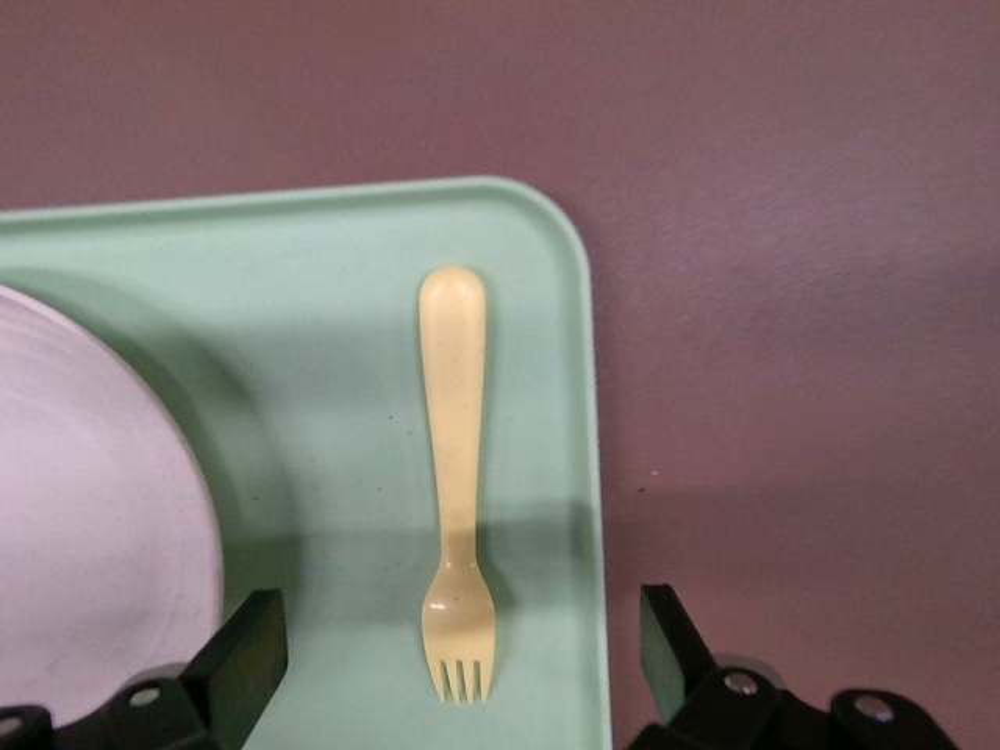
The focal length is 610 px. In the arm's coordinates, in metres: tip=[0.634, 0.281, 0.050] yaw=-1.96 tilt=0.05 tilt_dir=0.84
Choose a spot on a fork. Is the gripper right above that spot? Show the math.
Fork: pixel (453, 486)
Going straight down, the gripper lands at: (478, 535)
Offset right in the image ≈ -0.009 m
Offset up in the image ≈ 0.018 m
Image right, in the arm's axes = (cos(yaw), sin(yaw)) = (cos(-1.96), sin(-1.96)) = (-0.379, -0.925)
Image up, in the arm's axes = (-sin(yaw), cos(yaw)) = (0.925, -0.379)
Move = offset right * image right + offset up * image up = -0.009 * (-0.379, -0.925) + 0.018 * (0.925, -0.379) = (0.020, 0.002) m
New position = tip + move = (0.634, 0.281) + (0.020, 0.002) = (0.654, 0.283) m
Length of the move = sqrt(0.020^2 + 0.002^2) = 0.02010 m
Lined up (within 0.02 m)? 0.02010 >= 0.02, so no
